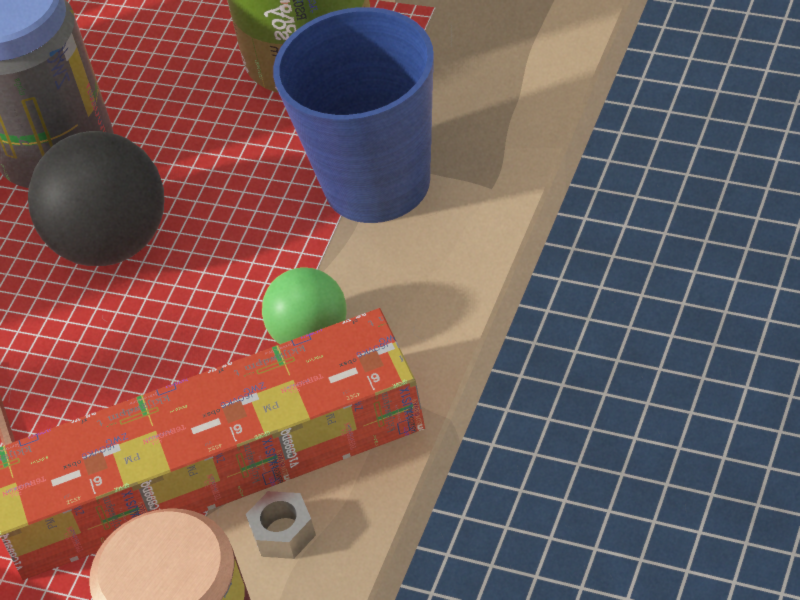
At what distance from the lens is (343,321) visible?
898mm

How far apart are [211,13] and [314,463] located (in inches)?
12.83

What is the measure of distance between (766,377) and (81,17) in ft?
2.951

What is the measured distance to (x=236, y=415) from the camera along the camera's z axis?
871mm

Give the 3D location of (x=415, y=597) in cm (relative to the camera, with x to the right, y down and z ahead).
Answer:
(1.3, 25.8, 171.3)

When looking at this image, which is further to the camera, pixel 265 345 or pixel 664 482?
pixel 664 482

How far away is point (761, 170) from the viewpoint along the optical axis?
6.501 feet

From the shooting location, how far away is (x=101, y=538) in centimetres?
87.2

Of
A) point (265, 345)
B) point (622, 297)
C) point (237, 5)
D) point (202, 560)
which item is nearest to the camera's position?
point (202, 560)

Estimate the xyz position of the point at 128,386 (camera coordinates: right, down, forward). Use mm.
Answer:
(-129, 41, 939)

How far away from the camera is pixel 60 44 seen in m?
0.969

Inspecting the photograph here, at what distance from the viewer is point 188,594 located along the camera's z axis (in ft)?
2.294

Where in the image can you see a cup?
[356,79]

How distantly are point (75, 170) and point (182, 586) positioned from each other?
303 mm

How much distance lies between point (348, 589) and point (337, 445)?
69mm

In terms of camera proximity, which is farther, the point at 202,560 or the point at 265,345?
the point at 265,345

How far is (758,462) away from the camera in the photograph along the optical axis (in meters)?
1.757

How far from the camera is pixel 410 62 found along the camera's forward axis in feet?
3.175

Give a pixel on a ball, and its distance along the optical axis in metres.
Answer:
(96,198), 0.942 metres
